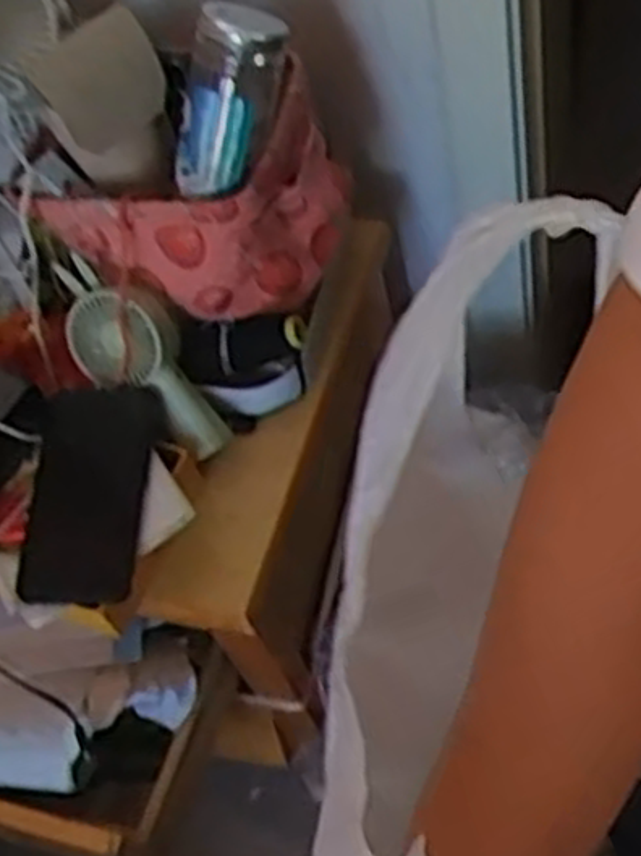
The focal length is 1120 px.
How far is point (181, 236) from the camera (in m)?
0.770
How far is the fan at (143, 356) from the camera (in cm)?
82.8
